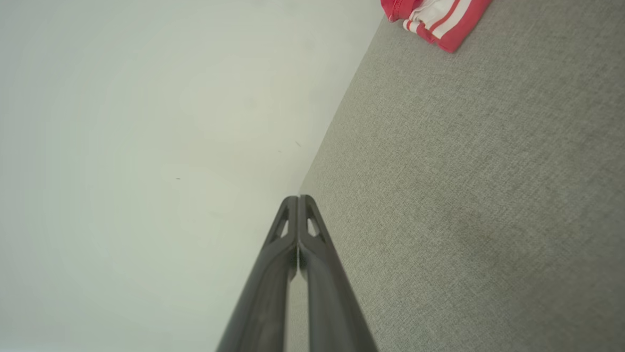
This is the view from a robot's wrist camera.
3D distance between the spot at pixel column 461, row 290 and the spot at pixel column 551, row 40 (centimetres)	15.7
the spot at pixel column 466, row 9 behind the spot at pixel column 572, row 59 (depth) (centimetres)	6.5
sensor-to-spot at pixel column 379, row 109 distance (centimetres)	31.3
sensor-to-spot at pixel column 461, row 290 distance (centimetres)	15.2
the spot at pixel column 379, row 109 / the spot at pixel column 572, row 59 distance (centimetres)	18.5
